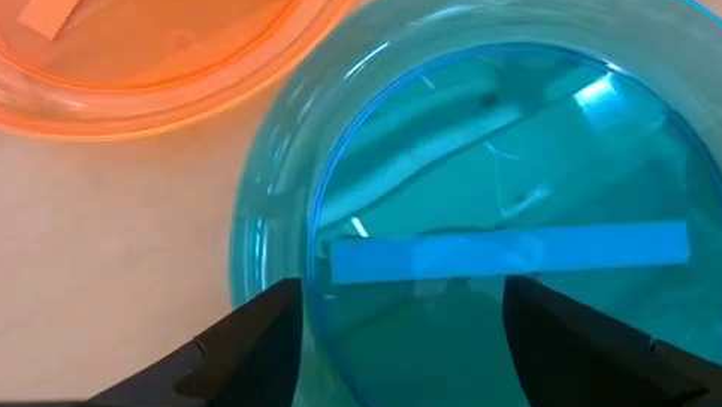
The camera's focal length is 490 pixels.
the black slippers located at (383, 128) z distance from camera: not in view
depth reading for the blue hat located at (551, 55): no blue hat in this image
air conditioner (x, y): not visible
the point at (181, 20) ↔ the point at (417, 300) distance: 104 mm
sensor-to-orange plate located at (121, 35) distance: 139 mm
